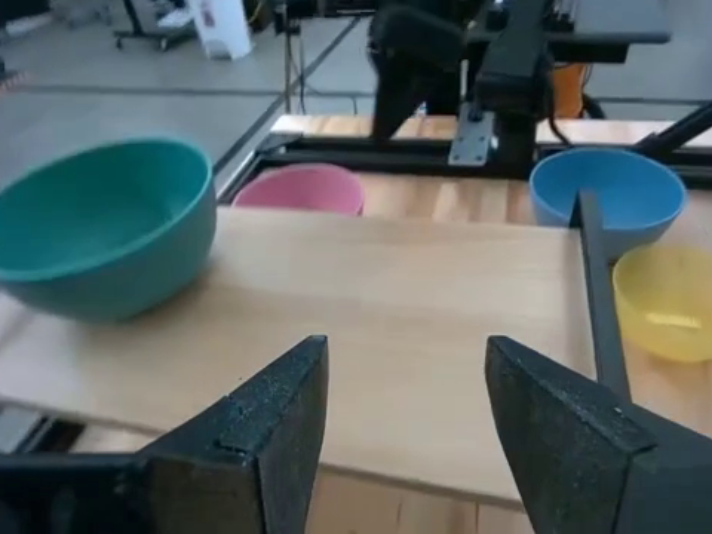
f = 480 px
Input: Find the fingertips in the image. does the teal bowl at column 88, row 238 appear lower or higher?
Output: Higher
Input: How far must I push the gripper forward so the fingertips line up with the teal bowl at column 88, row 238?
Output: 23.9 centimeters
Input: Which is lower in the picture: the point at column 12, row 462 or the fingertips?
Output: The point at column 12, row 462
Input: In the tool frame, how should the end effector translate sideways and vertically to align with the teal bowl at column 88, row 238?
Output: Left 21.3 centimeters; down 4.0 centimeters
